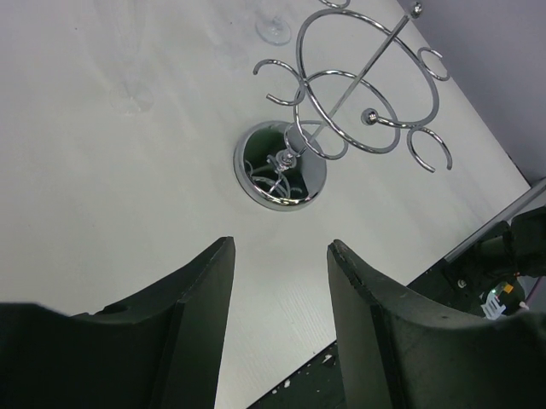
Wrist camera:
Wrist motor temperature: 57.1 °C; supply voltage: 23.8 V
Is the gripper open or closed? The gripper is open, with a gap between its two fingers.
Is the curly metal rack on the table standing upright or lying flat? The curly metal rack is standing upright.
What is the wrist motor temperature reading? 57.1 °C
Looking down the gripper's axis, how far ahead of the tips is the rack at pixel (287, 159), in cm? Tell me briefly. 29.3 cm more.
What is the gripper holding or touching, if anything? The gripper is not holding anything.
